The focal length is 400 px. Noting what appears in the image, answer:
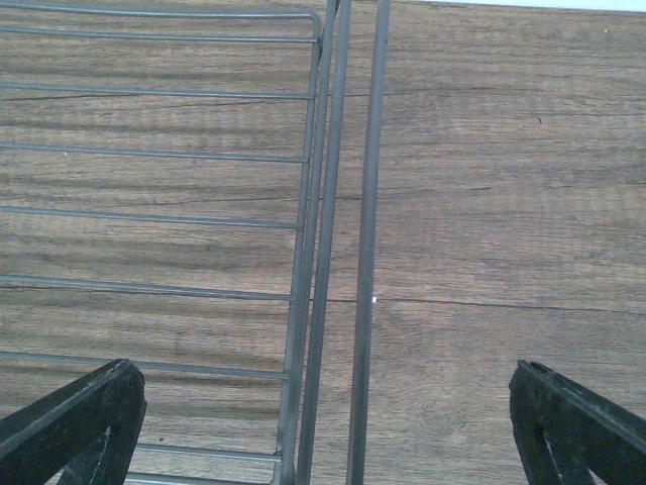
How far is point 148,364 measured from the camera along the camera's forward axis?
0.578 ft

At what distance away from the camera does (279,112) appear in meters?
0.203

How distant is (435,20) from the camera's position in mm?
215

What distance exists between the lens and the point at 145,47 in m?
0.210

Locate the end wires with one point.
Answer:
[325, 254]

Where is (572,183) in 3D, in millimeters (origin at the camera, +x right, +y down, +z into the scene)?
(127, -30, 197)

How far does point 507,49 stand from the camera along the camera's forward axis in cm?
21.2

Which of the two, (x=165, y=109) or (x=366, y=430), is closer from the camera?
(x=366, y=430)

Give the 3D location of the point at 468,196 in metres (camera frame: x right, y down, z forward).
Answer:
(0.073, -0.023, 0.195)

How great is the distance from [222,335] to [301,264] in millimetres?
49

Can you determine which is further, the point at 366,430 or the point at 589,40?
the point at 589,40

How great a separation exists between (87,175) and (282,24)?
129 millimetres

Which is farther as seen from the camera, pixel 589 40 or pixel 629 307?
pixel 589 40

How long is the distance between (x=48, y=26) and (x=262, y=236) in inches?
6.58

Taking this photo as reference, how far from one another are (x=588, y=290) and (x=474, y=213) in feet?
0.211

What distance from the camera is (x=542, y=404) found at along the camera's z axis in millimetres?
81

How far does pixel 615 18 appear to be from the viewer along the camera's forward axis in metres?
0.217

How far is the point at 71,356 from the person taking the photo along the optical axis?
0.177m
